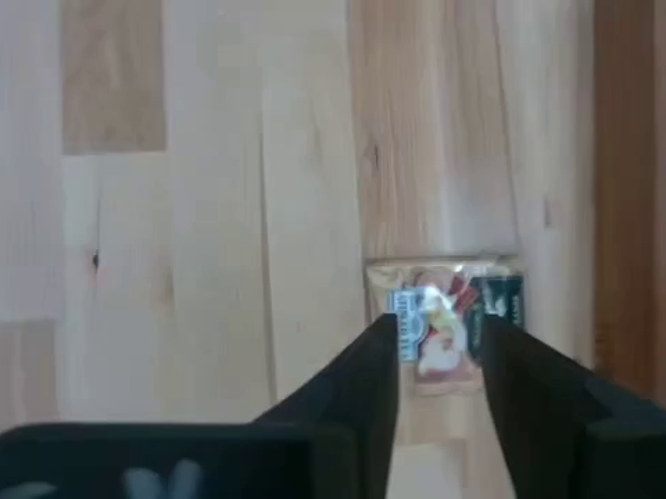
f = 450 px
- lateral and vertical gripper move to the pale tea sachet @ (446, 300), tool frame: 1.2 centimeters to the right, 4.0 centimeters down
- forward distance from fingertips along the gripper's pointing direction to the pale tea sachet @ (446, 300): 9.6 centimeters
